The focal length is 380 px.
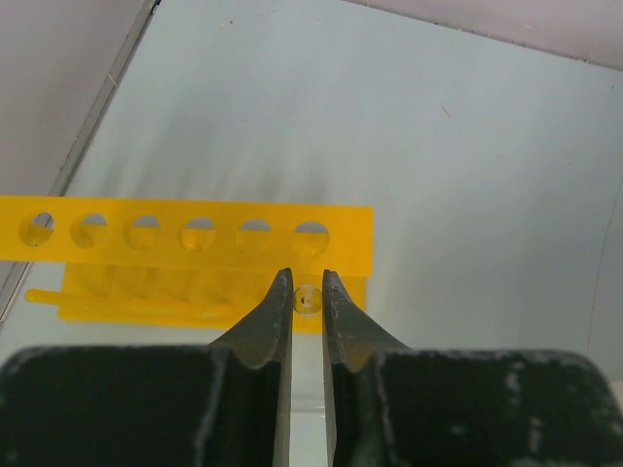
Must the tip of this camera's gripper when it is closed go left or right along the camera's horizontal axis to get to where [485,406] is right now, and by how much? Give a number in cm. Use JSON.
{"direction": "right", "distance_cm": 1.6}

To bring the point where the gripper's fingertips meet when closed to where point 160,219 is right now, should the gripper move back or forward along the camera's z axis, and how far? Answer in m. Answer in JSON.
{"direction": "forward", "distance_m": 0.066}

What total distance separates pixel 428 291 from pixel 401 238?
0.148ft

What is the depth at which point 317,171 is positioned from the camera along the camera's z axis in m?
0.311

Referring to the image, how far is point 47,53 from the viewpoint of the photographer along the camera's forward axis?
31.3 cm

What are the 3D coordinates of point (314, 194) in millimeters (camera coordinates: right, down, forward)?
(0, -34, 308)

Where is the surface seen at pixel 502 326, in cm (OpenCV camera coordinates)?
(14.0, 6.7, 28.1)

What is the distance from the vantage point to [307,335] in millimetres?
286

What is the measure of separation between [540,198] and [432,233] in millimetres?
91

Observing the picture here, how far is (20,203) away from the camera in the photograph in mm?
220

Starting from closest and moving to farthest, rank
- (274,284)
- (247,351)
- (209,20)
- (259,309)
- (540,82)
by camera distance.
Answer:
(247,351), (259,309), (274,284), (540,82), (209,20)

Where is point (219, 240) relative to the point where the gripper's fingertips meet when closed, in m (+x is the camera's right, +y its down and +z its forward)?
(-0.051, -0.015, 0.062)

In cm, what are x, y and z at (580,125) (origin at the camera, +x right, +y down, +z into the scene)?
(21.8, -9.1, 30.9)

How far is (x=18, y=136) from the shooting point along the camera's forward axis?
31.4 cm

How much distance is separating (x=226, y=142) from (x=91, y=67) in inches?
6.55

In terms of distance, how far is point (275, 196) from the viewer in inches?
12.16

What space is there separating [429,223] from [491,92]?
12.6 cm

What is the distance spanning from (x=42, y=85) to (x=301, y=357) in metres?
0.313

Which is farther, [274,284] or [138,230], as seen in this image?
[138,230]

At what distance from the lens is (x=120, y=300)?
0.929ft

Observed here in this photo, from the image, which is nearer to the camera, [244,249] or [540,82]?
[244,249]

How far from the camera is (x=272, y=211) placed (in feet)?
0.699

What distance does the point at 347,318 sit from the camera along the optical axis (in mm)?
96

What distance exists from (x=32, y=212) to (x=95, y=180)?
0.108 m

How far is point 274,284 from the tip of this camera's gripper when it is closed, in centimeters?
2.3

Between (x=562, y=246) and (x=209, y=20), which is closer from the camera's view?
(x=562, y=246)

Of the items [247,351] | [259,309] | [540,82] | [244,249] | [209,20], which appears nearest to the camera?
[247,351]
